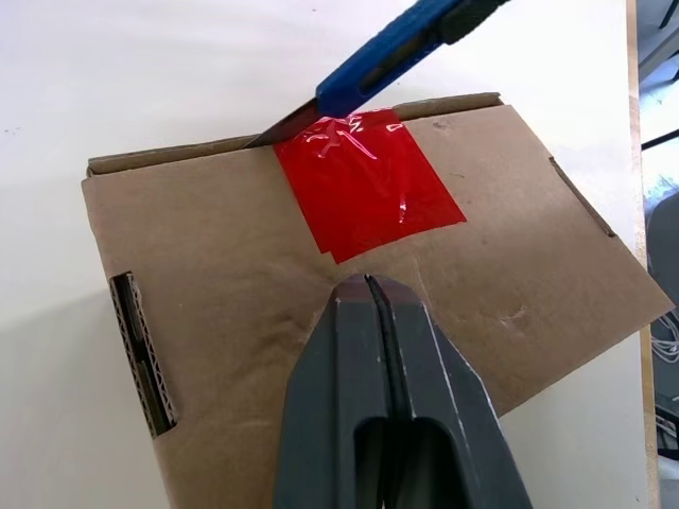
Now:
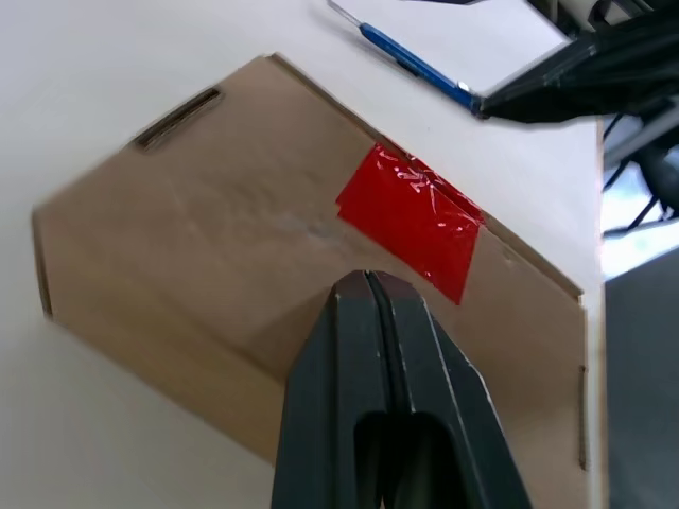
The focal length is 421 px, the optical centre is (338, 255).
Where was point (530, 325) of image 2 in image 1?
[478, 336]
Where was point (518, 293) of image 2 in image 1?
[460, 298]
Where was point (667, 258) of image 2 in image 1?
out of view
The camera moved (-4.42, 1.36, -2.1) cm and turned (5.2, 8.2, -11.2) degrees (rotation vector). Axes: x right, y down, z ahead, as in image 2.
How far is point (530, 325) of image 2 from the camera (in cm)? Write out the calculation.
In image 1: (478, 336)
Lens distortion: small
With the camera's turn undone = (478, 336) rotated by (-5.2, -8.2, 11.2) degrees = (395, 393)
Disparity in x = 395 − 530 = -135 px
Pixels from centre = 395 − 338 = 57 px
Depth = (focal length × move right − pixels from centre × move ahead) ÷ disparity = (421 × (-4.42) − 57 × (-2.1)) ÷ (-135) = (-1860.82 − (-119.7)) ÷ (-135) = -1741.12 ÷ (-135) = 12.9 cm
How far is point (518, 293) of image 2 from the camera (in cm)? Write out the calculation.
In image 1: (460, 298)
Lens distortion: small
With the camera's turn undone = (460, 298) rotated by (-5.2, -8.2, 11.2) degrees = (384, 352)
Disparity in x = 384 − 518 = -134 px
Pixels from centre = 384 − 338 = 46 px
Depth = (focal length × move right − pixels from centre × move ahead) ÷ disparity = (421 × (-4.42) − 46 × (-2.1)) ÷ (-134) = (-1860.82 − (-96.6)) ÷ (-134) = -1764.22 ÷ (-134) = 13.2 cm
